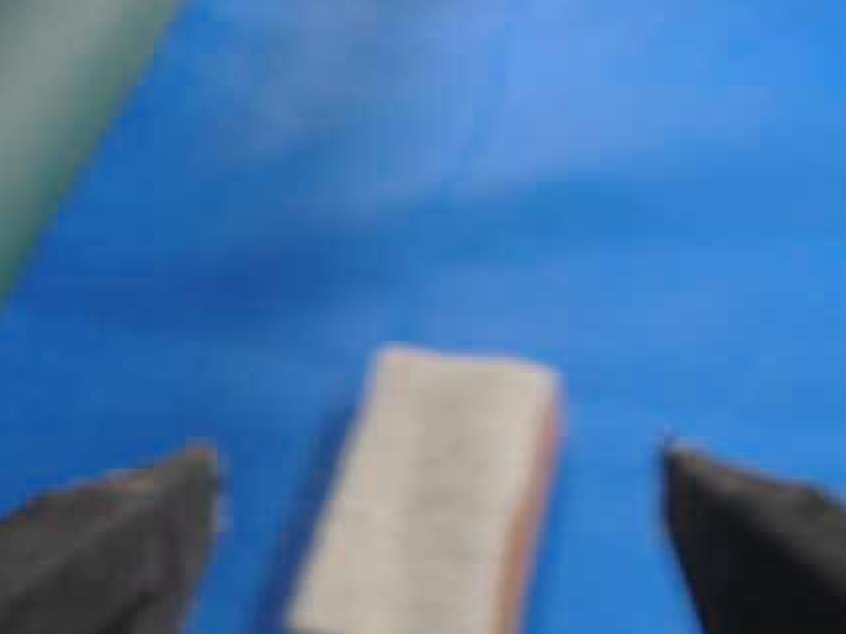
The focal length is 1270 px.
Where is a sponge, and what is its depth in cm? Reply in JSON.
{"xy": [431, 523], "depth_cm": 33.5}
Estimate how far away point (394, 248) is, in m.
0.466
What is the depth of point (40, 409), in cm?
43.3
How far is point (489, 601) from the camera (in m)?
0.319
